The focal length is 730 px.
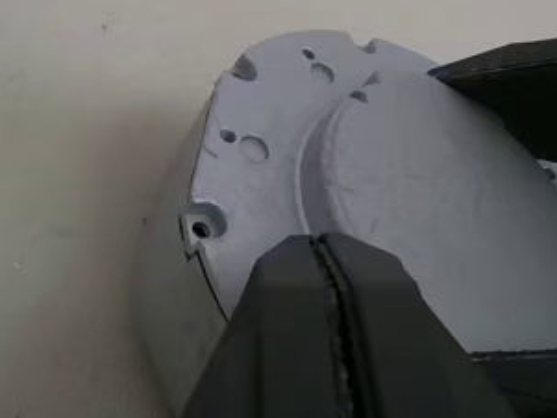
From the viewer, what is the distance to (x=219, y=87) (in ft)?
0.41

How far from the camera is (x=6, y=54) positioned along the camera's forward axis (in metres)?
0.15

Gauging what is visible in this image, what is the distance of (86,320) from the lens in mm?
124

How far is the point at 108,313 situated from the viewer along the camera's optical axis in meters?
0.13

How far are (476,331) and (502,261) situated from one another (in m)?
0.02

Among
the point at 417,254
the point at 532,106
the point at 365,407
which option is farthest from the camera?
the point at 532,106

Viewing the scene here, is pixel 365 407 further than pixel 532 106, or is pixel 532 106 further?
pixel 532 106

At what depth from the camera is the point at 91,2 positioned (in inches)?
6.84

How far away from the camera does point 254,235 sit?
10.9 centimetres

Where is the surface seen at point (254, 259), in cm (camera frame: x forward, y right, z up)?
(10.7, -0.4, -0.7)

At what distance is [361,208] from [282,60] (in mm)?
36

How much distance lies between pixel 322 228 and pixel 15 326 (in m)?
0.05

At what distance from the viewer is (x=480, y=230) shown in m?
0.13

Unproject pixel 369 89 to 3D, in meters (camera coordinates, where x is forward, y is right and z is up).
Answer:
(0.133, 0.016, 0.022)

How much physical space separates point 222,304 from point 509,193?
6.3 centimetres

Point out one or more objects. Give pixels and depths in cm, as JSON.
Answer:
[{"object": "motor housing", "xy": [178, 319], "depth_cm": 10.8}]

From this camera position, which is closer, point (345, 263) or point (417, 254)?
point (345, 263)

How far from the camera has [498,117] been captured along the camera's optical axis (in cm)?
14.8
